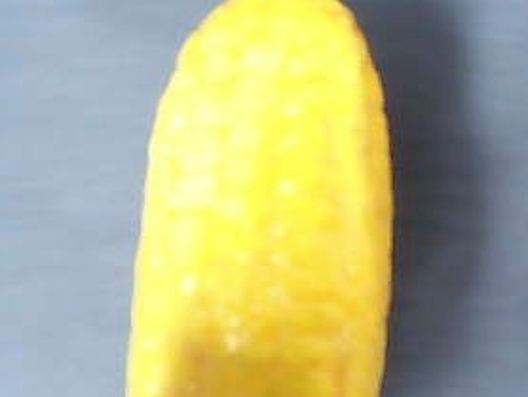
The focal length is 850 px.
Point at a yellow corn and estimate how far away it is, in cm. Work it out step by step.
Location: (263, 274)
Edges: (129, 366), (379, 373)
Apparent size = sqrt((379 - 129)**2 + (373 - 366)**2) = 250 px
Physical size ~ 3.3 cm
Depth = focal length * physical size / apparent size = 850 * 3.3 / 250 = 11.2 cm
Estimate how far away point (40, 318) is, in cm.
15.6
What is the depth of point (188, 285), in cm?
10.7
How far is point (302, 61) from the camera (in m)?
0.108
